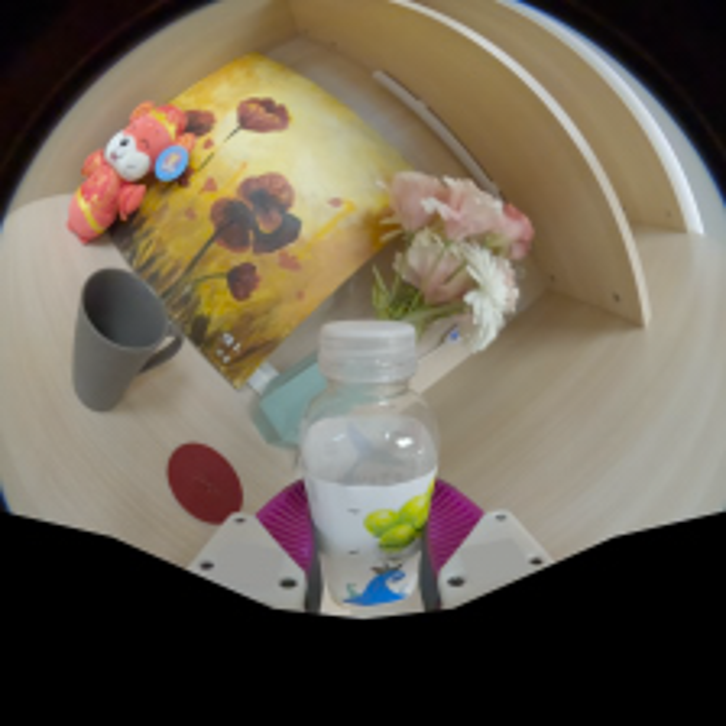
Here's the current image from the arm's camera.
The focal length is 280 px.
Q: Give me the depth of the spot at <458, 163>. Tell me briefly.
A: About 36.4 cm from the camera.
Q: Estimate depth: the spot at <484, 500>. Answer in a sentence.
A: The spot at <484, 500> sits about 26.3 cm away.
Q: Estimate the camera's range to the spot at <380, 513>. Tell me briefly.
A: Close to 9.3 cm.
